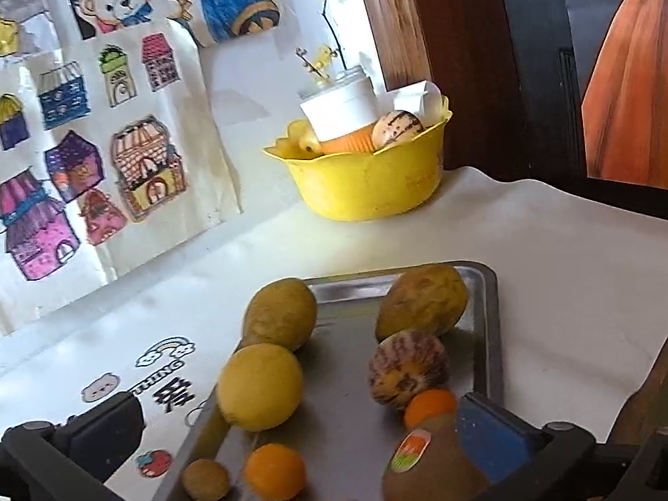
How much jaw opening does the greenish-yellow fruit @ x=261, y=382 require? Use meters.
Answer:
0.056 m.
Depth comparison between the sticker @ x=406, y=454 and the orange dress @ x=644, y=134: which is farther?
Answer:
The orange dress.
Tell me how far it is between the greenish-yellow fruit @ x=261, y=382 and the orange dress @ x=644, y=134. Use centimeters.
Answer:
65.5 cm.
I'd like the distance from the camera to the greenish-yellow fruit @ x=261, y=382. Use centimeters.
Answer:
31.3 cm.
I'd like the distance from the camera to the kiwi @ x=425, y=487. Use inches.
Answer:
8.3 in.
